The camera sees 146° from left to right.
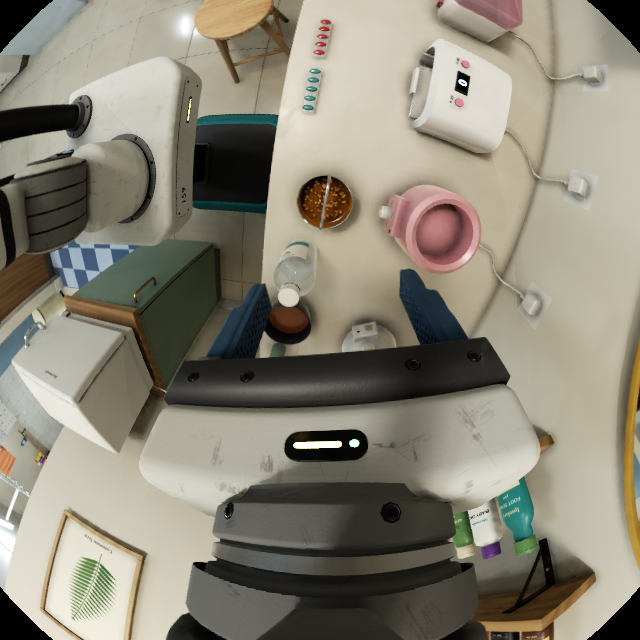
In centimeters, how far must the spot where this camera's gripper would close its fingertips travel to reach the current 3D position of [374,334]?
42.6

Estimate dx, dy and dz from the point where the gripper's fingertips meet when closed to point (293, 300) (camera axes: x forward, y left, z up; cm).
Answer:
(20.9, 4.8, 0.9)

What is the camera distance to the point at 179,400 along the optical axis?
0.225ft

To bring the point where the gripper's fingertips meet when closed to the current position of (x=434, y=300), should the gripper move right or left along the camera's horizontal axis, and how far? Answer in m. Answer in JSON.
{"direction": "right", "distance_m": 0.049}

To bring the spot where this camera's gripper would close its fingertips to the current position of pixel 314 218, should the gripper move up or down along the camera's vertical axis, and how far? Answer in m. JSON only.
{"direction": "up", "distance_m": 0.171}

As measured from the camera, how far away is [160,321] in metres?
0.82

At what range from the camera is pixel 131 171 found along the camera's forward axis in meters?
0.25

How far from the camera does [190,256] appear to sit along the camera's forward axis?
104.3 centimetres

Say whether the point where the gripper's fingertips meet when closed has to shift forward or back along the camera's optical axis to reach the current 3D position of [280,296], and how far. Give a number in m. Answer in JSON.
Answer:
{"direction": "forward", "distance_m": 0.206}

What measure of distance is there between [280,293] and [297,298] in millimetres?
26

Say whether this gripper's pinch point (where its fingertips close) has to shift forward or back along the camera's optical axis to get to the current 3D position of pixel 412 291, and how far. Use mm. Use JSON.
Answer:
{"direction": "back", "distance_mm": 34}

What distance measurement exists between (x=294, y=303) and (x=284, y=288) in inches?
1.10

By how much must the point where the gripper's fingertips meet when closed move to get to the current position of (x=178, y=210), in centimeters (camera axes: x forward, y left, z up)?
(19.3, 25.1, 16.7)

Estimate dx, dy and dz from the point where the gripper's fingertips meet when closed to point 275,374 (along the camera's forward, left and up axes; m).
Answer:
(-0.088, 0.022, -0.037)

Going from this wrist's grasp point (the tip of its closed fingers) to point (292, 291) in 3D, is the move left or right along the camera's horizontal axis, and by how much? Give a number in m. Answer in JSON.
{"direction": "left", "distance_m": 0.049}

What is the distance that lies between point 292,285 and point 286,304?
0.03 m

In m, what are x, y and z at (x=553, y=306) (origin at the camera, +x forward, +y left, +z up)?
(0.351, -0.471, 0.027)

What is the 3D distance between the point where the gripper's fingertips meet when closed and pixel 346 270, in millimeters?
396

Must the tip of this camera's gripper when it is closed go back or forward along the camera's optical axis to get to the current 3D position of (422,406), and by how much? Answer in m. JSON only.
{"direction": "back", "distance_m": 0.106}

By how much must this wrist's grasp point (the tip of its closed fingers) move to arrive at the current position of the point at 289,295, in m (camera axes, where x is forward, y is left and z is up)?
(0.205, 0.054, 0.016)
